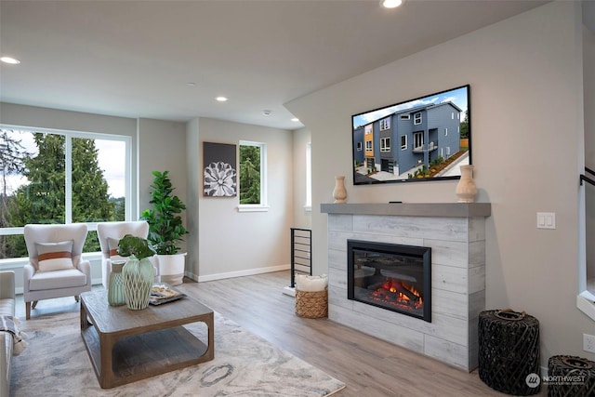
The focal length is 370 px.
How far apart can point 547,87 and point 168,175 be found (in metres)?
5.24

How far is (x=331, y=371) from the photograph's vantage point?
267 cm

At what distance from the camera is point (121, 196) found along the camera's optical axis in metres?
5.89

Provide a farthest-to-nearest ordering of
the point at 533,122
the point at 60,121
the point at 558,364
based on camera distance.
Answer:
the point at 60,121, the point at 533,122, the point at 558,364

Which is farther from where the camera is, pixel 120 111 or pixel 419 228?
pixel 120 111

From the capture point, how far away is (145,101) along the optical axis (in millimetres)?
4875

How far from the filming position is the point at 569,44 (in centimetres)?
239

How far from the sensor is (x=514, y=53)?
8.71 feet

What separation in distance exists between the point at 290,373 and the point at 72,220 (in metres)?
4.40

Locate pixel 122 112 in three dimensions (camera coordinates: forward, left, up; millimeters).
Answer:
(5523, 2601, 1270)

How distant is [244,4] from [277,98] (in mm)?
2283

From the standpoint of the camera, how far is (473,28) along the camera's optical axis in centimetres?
283

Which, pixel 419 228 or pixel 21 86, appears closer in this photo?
pixel 419 228

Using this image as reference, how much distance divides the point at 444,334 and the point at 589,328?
0.89 metres

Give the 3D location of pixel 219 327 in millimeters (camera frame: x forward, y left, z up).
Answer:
(3547, 740, -1232)

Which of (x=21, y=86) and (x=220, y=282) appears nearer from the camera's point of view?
(x=21, y=86)

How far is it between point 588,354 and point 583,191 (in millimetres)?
1025

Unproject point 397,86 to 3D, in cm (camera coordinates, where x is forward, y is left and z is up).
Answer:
(348, -93, 104)

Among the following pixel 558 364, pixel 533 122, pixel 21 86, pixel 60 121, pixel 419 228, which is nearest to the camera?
pixel 558 364

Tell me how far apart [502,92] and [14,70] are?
442 cm

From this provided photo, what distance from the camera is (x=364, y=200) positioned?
12.5ft

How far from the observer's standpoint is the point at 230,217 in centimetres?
605

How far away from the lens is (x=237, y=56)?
337 cm
